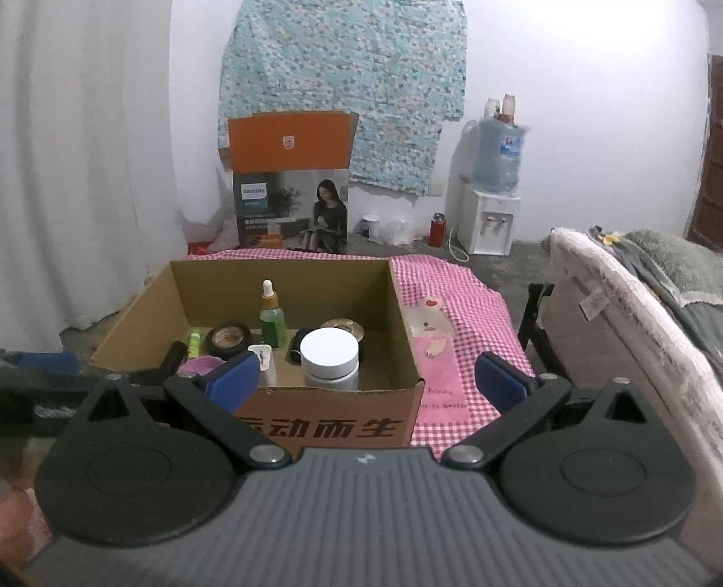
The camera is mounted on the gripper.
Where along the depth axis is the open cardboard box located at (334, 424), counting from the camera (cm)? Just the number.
26.8

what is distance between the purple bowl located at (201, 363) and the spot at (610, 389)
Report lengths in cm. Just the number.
41.7

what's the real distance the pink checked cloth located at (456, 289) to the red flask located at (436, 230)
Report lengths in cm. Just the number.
134.7

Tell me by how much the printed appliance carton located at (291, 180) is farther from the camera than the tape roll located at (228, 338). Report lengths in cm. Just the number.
76.7

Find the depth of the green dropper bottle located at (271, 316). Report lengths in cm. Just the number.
41.3

